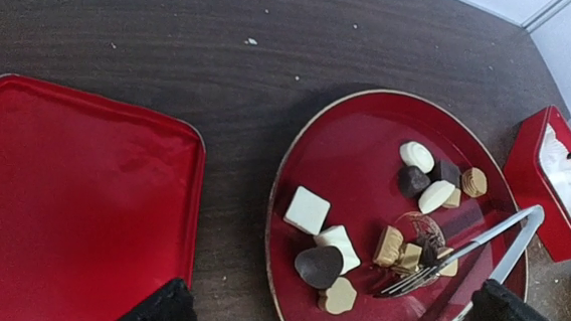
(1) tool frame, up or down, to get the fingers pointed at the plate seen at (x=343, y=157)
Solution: Down.
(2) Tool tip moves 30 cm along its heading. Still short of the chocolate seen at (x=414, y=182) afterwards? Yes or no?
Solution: No.
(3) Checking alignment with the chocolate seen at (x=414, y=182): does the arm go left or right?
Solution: Right.
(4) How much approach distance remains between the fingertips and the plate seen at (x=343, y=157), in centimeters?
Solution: 19.3 cm.
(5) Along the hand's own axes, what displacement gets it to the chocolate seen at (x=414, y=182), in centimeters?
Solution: Right 7.4 cm / down 8.1 cm / forward 18.9 cm.
